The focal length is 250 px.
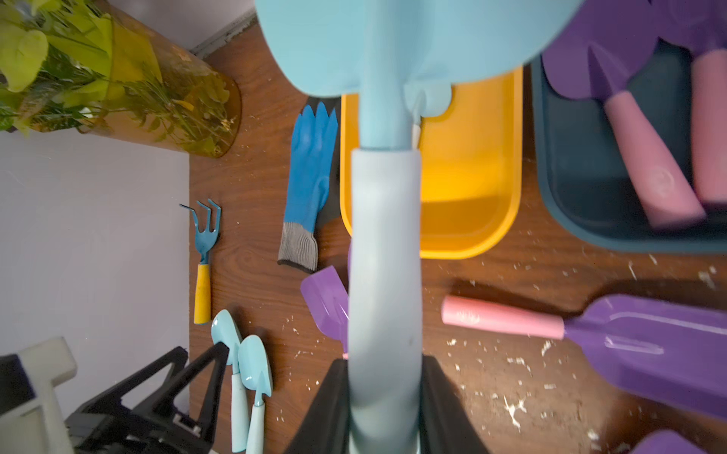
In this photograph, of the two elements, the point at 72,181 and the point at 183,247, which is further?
the point at 183,247

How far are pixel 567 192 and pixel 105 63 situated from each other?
1.732ft

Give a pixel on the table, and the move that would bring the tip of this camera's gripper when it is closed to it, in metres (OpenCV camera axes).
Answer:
[252,252], offset (-0.207, -0.011, 0.346)

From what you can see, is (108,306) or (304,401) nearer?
(304,401)

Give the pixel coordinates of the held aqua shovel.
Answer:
(383, 235)

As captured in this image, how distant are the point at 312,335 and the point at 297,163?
233mm

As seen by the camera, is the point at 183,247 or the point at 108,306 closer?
the point at 108,306

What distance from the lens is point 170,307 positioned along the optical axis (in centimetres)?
53.5

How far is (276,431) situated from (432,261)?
0.35 meters

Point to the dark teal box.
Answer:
[559, 197]

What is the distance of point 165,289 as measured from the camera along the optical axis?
1.749 ft

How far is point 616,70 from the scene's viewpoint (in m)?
0.20

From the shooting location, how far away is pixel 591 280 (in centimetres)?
22.0

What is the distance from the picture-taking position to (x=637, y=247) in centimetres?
15.4

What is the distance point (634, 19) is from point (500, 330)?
256 mm

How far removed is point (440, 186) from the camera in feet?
0.94

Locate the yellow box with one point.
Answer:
(508, 176)

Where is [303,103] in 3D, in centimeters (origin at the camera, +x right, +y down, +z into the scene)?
(-10.9, -18.5, 40.5)

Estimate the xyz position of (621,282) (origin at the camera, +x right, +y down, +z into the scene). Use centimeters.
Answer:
(20.6, 4.2, 21.1)

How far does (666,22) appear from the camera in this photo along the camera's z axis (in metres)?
0.19

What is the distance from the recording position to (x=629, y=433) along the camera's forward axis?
0.669ft
